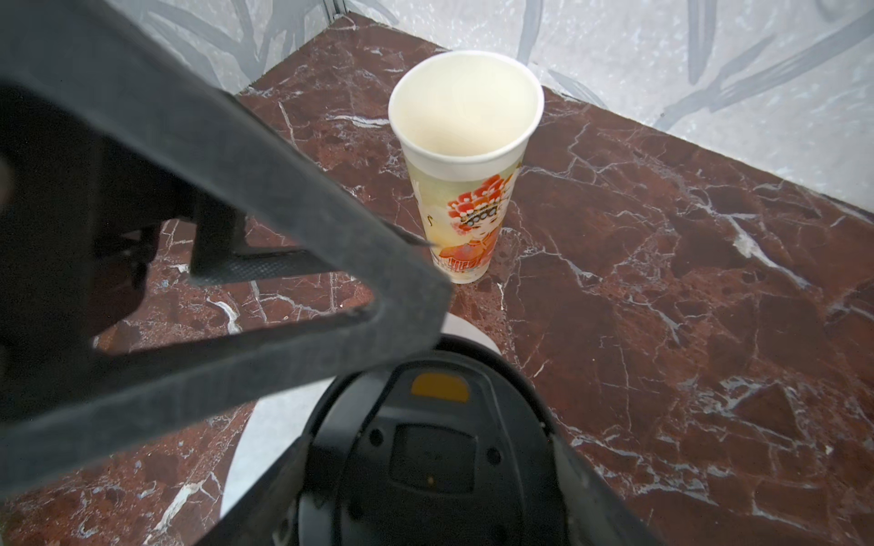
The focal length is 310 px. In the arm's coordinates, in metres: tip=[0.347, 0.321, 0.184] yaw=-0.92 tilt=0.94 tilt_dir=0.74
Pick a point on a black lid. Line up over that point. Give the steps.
Black lid: pixel (426, 449)
Where the gripper would land: (428, 450)
Error right in the picture: about 0.000 m
Error up in the picture: about 0.000 m
Picture right, in the arm's axes = (cos(yaw), sin(yaw)) = (cos(-0.92), sin(-0.92)) = (0.606, -0.796)
Picture up, in the arm's axes = (-sin(yaw), cos(yaw)) = (0.796, 0.606)
Move = error right * picture right + error up * picture up = 0.000 * (0.606, -0.796) + 0.000 * (0.796, 0.606) = (0.000, 0.000) m
Goal = tip + move = (0.347, 0.321) + (0.000, 0.000) = (0.347, 0.321) m
Distance to move = sqrt(0.000^2 + 0.000^2) = 0.000 m
Already lined up (within 0.02 m)? 0.000 < 0.02, so yes
